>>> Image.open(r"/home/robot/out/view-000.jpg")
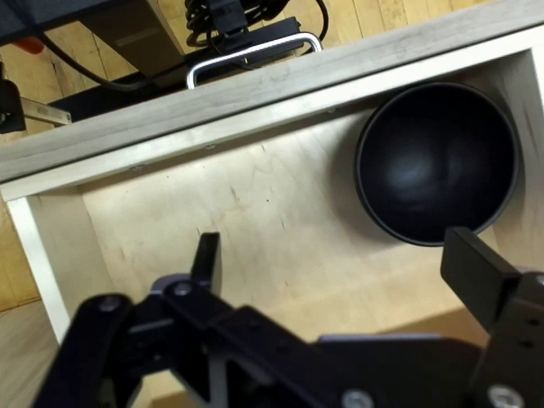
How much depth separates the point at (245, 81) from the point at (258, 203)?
Roughly 118 mm.
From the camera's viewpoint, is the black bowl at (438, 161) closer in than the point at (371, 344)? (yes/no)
no
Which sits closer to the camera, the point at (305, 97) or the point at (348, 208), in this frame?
The closer one is the point at (305, 97).
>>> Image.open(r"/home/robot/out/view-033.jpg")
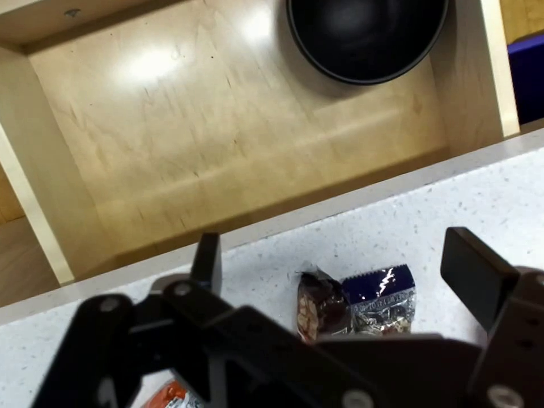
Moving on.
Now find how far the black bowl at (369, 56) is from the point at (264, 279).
About 213 mm.
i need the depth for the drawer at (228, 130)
I'd say 383 mm.
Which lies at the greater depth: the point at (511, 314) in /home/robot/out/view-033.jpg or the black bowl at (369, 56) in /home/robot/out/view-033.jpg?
the black bowl at (369, 56) in /home/robot/out/view-033.jpg
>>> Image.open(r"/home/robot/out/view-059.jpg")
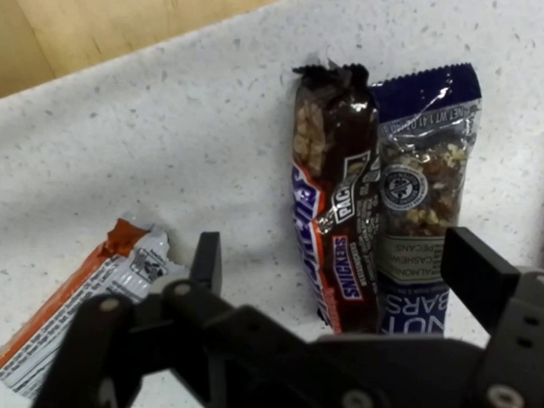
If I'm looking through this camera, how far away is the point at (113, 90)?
It's 163 mm away.
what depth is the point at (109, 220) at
I'd say 189 mm.
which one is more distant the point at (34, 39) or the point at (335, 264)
Looks like the point at (34, 39).
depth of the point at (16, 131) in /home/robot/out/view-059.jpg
The camera is 168 mm from the point at (16, 131) in /home/robot/out/view-059.jpg.
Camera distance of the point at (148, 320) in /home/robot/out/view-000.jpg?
I'd estimate 107 mm.
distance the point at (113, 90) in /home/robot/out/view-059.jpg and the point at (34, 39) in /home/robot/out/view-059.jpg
It comes to 183 mm.
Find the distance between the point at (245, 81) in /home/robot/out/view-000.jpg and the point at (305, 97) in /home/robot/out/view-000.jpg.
That's roughly 42 mm.
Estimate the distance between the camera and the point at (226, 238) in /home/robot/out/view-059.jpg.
The point at (226, 238) in /home/robot/out/view-059.jpg sits about 196 mm away.
